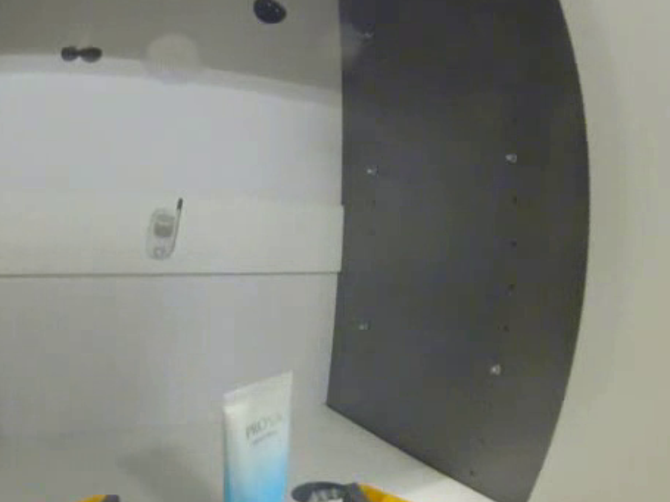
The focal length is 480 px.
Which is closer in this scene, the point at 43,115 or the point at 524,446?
the point at 524,446

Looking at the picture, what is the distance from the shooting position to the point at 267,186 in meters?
0.439

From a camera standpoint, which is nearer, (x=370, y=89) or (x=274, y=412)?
(x=274, y=412)

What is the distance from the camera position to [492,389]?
12.49 inches

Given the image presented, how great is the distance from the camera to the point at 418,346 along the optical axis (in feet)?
1.270

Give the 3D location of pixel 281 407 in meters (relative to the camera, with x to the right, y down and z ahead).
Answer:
(-0.023, 0.086, 0.216)

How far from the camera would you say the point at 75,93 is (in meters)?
0.341

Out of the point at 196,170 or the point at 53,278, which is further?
the point at 196,170

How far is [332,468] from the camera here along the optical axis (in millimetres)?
352

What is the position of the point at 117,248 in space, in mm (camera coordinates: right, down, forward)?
(-180, -4, 361)

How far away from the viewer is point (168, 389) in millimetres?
395

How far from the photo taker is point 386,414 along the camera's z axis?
1.353 feet

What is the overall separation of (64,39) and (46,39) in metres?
0.017

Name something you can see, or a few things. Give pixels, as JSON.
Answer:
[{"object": "small dark ring", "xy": [318, 493]}]

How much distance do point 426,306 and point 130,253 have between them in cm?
25.3

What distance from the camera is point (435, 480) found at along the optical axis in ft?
1.098

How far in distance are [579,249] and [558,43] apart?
0.505 feet

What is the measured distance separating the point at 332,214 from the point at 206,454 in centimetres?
28.6
